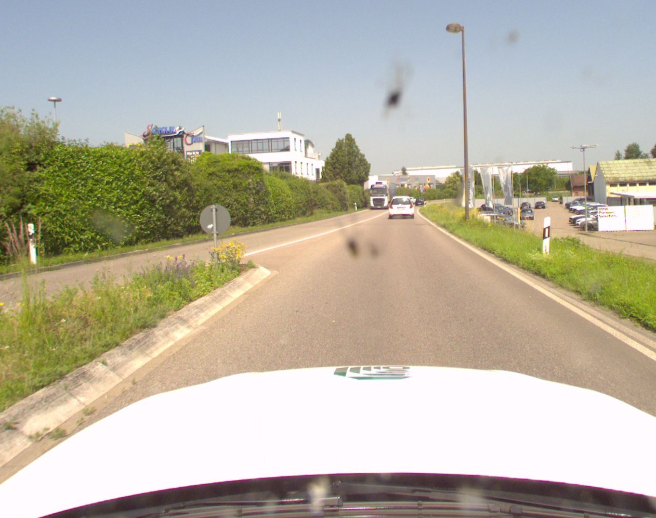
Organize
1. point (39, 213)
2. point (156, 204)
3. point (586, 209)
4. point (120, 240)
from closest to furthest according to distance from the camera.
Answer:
point (39, 213) < point (120, 240) < point (156, 204) < point (586, 209)

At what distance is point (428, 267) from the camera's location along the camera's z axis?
9.48 m

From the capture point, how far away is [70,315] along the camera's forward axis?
5545mm

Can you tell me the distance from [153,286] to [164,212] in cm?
1166

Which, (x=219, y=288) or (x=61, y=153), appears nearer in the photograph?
(x=219, y=288)

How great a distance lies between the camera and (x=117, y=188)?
1587 cm

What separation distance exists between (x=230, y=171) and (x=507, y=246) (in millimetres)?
16413

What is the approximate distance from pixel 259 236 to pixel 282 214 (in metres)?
9.30

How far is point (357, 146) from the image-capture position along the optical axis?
6734 centimetres

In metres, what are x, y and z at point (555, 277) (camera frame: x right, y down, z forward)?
(3.86, 0.30, 7.70)

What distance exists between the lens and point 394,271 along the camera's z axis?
9.23 metres

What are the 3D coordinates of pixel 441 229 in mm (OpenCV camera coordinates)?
(4960, -1226, 19752)

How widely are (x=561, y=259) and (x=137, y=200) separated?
1375cm

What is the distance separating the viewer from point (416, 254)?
1174cm

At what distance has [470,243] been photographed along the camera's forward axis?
45.7 ft

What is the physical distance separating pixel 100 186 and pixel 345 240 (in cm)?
802

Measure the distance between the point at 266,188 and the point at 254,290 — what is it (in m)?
19.6

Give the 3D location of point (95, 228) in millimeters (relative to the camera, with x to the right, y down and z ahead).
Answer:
(-7063, -974, 15022)

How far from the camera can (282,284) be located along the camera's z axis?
8.14 m

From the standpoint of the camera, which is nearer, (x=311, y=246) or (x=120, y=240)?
(x=311, y=246)

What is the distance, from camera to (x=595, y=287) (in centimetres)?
650

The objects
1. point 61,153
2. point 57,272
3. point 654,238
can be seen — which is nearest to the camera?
point 57,272

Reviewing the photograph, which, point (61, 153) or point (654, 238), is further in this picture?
point (654, 238)
